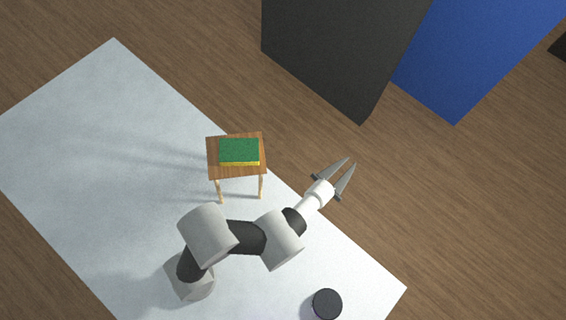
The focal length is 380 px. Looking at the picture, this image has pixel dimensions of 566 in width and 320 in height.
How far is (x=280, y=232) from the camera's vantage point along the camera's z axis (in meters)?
0.768

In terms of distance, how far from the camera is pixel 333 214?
6.099ft

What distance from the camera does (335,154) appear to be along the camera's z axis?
1990 mm

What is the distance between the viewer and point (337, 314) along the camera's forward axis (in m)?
1.011

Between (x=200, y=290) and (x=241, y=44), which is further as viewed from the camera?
(x=241, y=44)

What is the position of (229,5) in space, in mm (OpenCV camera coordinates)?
(-333, -968, 2353)

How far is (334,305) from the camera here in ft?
3.346

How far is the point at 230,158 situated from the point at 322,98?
129.9 centimetres

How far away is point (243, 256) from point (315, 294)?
0.228m

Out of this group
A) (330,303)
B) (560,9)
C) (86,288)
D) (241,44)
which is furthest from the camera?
(241,44)

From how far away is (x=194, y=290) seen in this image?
893 mm

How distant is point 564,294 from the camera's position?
1778 millimetres

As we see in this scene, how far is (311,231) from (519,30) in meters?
1.173

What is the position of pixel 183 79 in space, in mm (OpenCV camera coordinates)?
(-558, -452, 2114)

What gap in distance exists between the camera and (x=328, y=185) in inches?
35.02

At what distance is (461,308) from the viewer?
1.723 m

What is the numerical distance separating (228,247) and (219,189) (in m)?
0.319

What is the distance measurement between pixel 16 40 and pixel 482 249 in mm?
2752

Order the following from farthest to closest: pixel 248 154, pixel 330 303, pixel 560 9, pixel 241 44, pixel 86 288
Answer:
pixel 241 44
pixel 86 288
pixel 560 9
pixel 330 303
pixel 248 154

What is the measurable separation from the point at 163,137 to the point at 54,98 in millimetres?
399

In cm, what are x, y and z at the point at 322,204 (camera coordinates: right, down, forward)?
(9.2, 10.4, 87.6)

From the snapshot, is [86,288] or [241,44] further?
[241,44]

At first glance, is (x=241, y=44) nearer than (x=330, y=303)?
No
